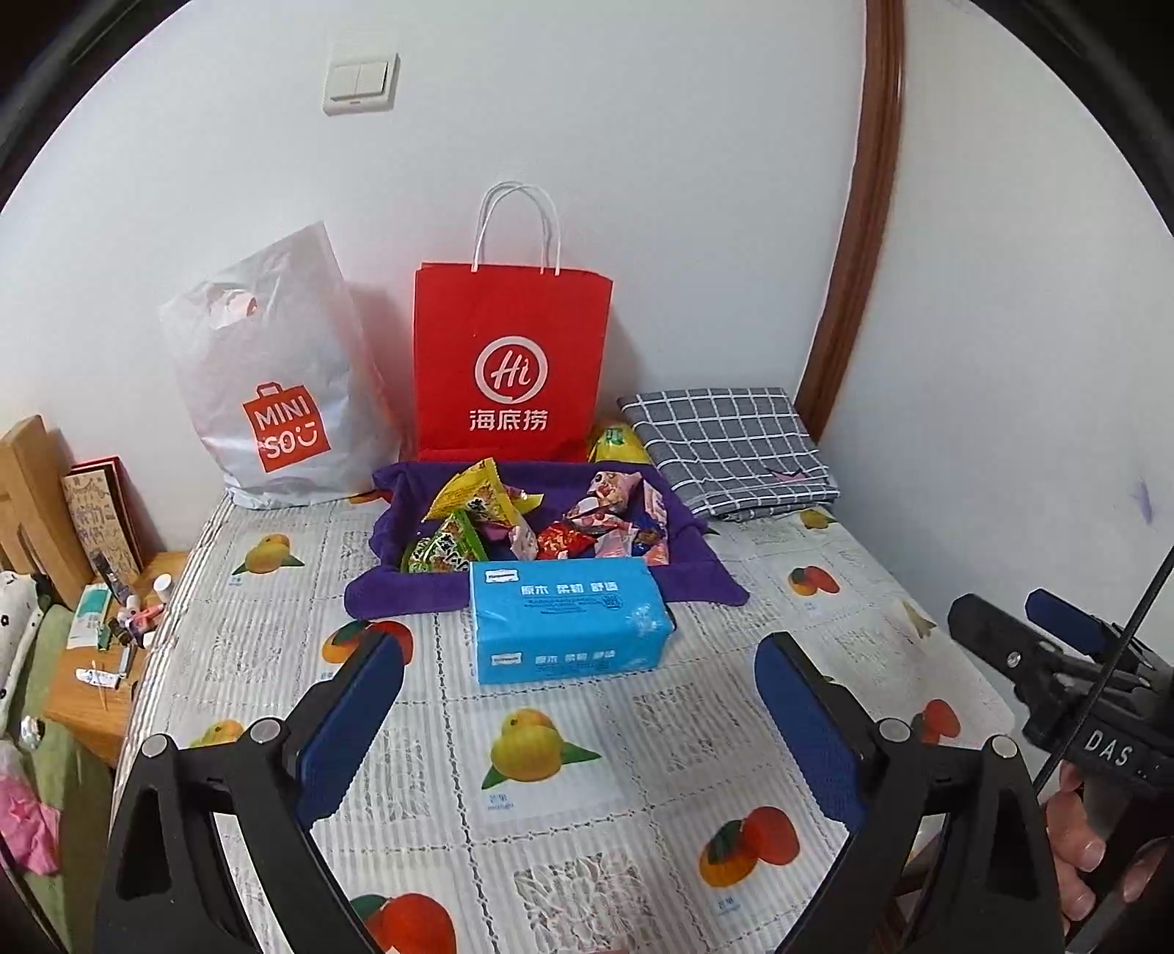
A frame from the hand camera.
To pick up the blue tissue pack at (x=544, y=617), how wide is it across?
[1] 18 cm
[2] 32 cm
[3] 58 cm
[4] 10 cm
4
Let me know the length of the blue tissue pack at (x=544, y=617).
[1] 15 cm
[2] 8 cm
1
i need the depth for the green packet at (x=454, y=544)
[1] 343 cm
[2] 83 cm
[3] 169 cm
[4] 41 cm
4
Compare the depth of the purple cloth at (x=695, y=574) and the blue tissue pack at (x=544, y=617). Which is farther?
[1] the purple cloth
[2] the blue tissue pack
1
